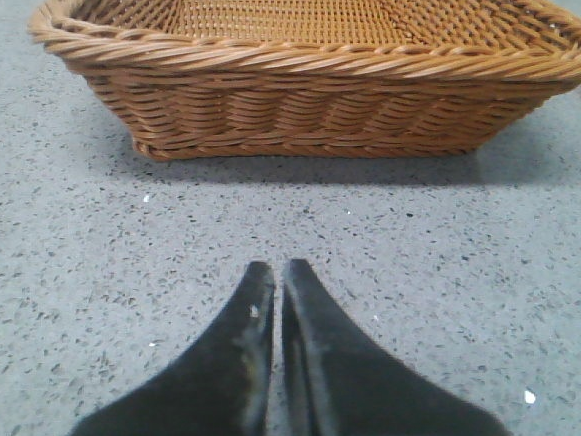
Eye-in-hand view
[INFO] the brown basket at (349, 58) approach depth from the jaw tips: 8.9 cm
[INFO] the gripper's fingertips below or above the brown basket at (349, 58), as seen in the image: below
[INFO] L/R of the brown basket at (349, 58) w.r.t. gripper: right
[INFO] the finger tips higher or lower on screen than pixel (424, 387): higher
